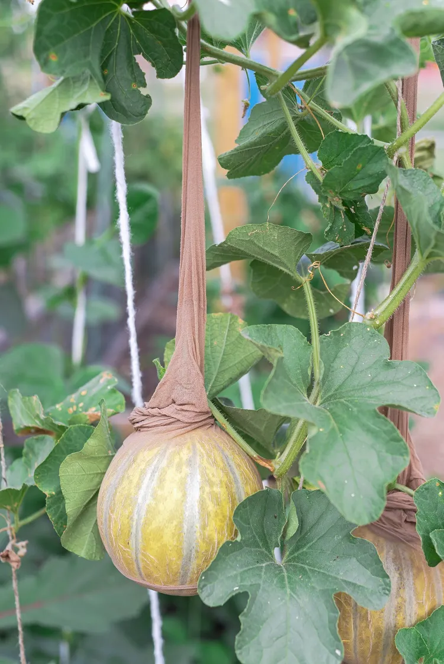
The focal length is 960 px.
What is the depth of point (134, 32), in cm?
84.0
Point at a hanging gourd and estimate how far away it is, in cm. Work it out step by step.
Location: (177, 424)
Opposite edges: (165, 591), (196, 21)
Size in pixels = sqrt((196 - 165)^2 + (591 - 21)^2) = 571 px
Actual size: about 48.2 cm
Depth = focal length * actual size / size in pixels = 960 * 48.2 / 571 = 81.0 cm
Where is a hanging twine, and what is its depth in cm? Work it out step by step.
Location: (382, 207)
Opposite edges: (353, 314), (399, 81)
Size in pixels = sqrt((399 - 353)^2 + (314 - 81)^2) = 237 px
Actual size: about 21.4 cm
Depth = focal length * actual size / size in pixels = 960 * 21.4 / 237 = 86.7 cm
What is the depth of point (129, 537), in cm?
79.4
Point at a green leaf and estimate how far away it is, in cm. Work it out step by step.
Location: (350, 414)
Opposite edges: (330, 333), (373, 520)
Size in pixels = sqrt((373 - 330)^2 + (520 - 333)^2) = 192 px
Actual size: about 15.0 cm
Depth = focal length * actual size / size in pixels = 960 * 15.0 / 192 = 75.0 cm
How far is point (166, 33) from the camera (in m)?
0.836
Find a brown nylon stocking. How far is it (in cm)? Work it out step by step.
Location: (400, 342)
Opposite edges: (400, 537), (416, 39)
Size in pixels = sqrt((416 - 400)^2 + (537 - 39)^2) = 498 px
Actual size: about 45.5 cm
Depth = focal length * actual size / size in pixels = 960 * 45.5 / 498 = 87.7 cm
